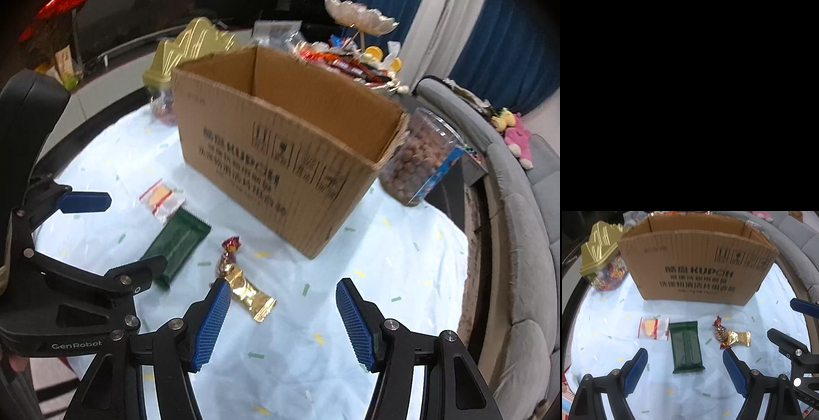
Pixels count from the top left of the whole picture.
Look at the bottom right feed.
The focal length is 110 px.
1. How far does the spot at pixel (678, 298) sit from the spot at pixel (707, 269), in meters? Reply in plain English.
Measured in 3D, the distance from the spot at pixel (707, 269) to the spot at pixel (678, 298) is 0.094 meters.
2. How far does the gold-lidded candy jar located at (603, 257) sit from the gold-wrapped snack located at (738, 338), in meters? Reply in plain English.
Measured in 3D, the distance from the gold-wrapped snack located at (738, 338) to the gold-lidded candy jar located at (603, 257) is 0.342 meters.
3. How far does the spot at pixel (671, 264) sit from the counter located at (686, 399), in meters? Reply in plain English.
Measured in 3D, the distance from the counter located at (686, 399) to the spot at pixel (671, 264) is 0.215 meters.
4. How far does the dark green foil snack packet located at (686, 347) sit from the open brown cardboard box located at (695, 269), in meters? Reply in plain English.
Measured in 3D, the distance from the open brown cardboard box located at (695, 269) to the dark green foil snack packet located at (686, 347) is 0.125 meters.
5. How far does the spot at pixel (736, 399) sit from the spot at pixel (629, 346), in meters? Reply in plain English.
Measured in 3D, the distance from the spot at pixel (629, 346) to the spot at pixel (736, 399) is 0.223 meters.
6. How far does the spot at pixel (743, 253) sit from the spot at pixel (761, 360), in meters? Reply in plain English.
Measured in 3D, the distance from the spot at pixel (761, 360) to the spot at pixel (743, 253) is 0.192 meters.
